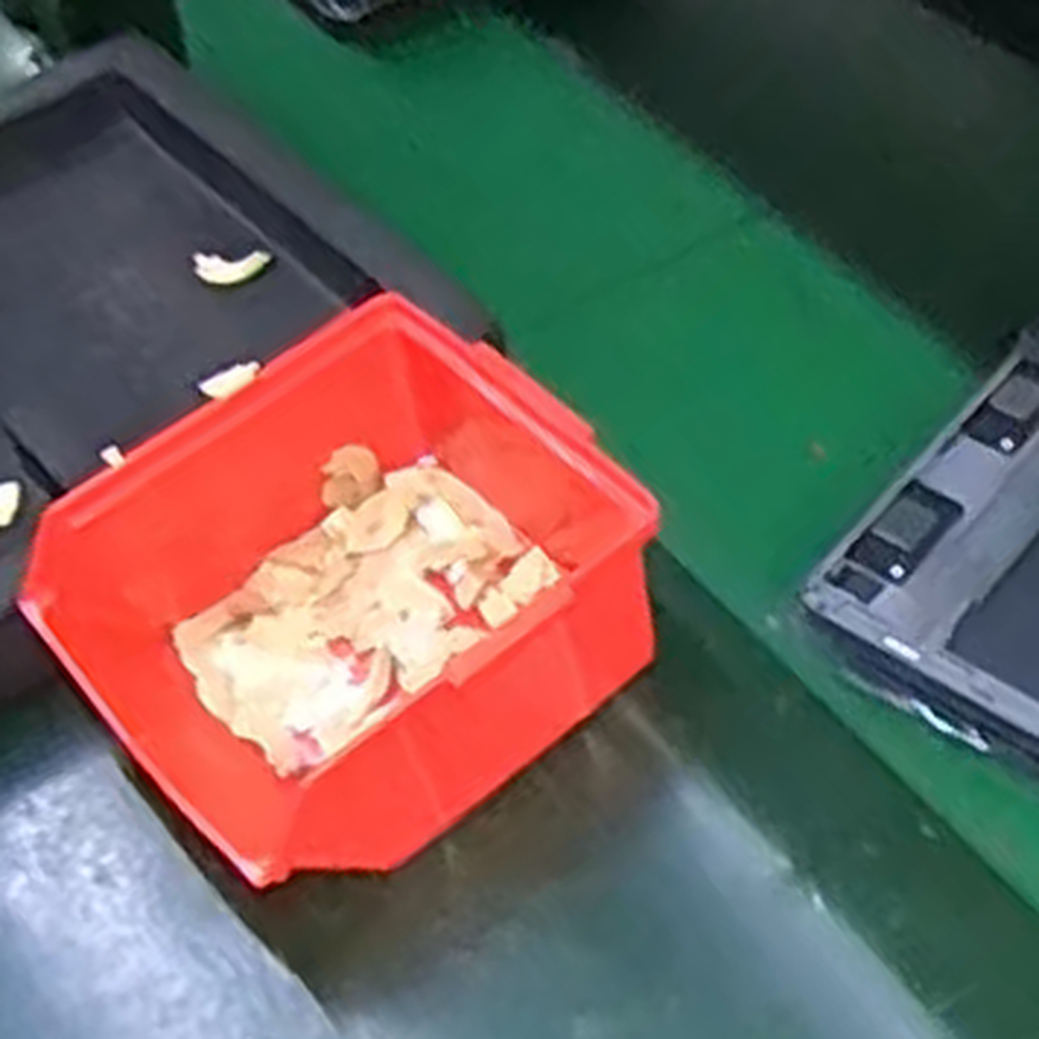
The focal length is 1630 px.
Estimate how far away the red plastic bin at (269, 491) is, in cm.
44.9
